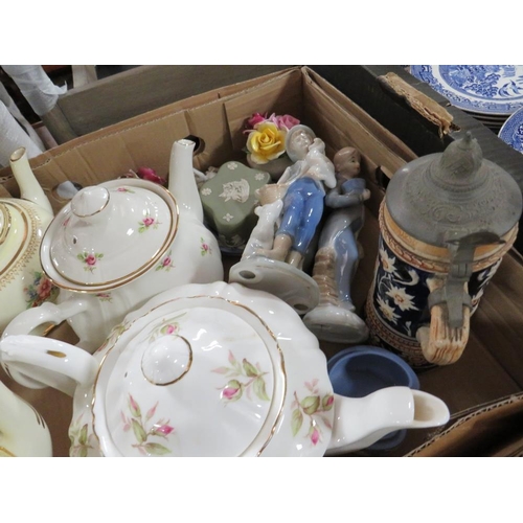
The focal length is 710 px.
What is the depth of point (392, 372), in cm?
53.7
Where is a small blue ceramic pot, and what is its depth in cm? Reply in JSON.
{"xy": [370, 379], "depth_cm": 54.9}
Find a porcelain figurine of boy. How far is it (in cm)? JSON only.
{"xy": [339, 256], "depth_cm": 57.5}
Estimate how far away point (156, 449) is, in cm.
42.2
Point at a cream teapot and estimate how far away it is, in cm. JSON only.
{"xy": [123, 250], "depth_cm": 49.2}
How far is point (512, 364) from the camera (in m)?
0.54
